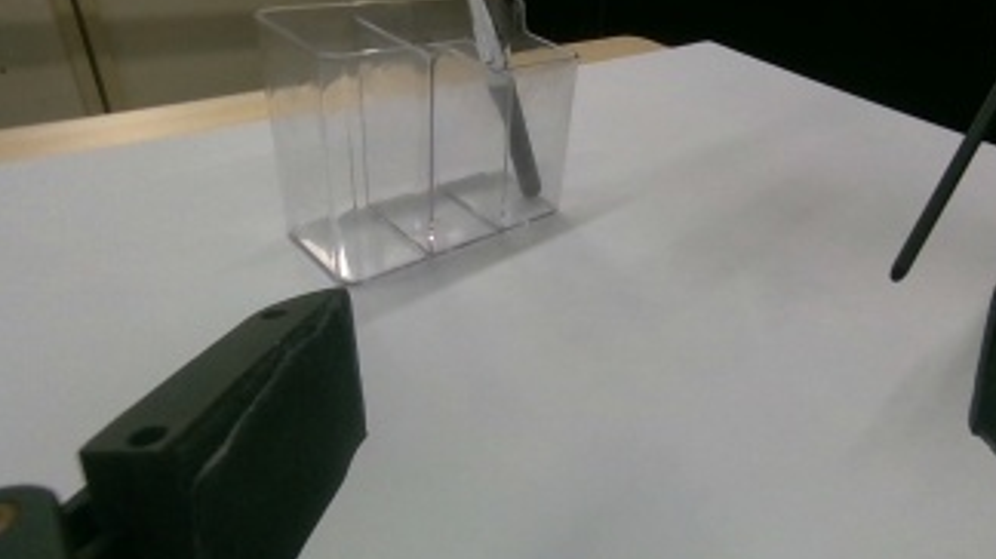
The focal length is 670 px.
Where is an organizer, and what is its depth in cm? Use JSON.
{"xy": [419, 133], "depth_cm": 26.9}
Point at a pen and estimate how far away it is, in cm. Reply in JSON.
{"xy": [493, 53], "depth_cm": 29.6}
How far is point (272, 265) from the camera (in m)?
0.288
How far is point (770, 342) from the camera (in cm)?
29.3
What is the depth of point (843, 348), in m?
0.297
